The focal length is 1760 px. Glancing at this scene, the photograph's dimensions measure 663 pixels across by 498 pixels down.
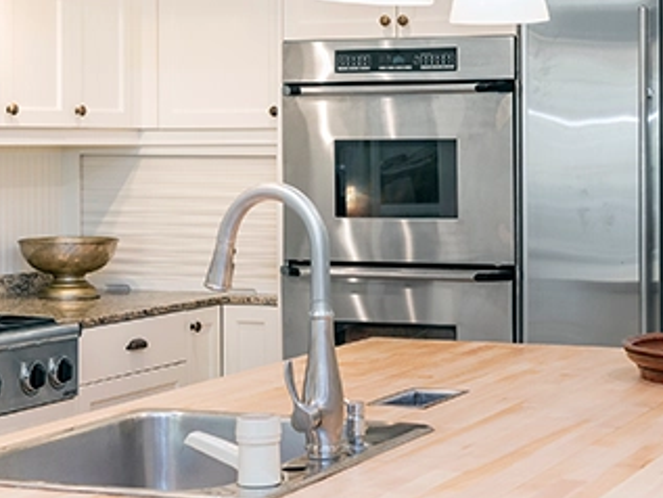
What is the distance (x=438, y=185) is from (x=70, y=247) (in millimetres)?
1137

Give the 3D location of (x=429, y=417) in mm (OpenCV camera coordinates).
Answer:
(161, 275, 2868)

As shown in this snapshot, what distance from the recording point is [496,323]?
16.0 feet

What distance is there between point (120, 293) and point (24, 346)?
4.14 feet

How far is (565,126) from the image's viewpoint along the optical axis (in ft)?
15.5

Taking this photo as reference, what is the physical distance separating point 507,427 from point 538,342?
6.90ft

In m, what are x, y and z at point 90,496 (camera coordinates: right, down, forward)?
(-0.30, 0.31, 2.22)

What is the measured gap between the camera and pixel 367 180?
199 inches

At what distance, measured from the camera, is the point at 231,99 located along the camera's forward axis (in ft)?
17.6

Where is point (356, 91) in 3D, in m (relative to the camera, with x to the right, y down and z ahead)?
(0.08, -0.45, 5.06)

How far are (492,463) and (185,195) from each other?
3.29 metres

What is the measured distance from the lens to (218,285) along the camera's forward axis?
7.68 feet

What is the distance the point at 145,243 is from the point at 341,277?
0.86 metres

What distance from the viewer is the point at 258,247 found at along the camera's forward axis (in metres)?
5.51

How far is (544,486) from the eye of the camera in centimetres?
226

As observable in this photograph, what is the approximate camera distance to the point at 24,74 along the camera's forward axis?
4.95 m

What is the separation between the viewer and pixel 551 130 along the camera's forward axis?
4740mm
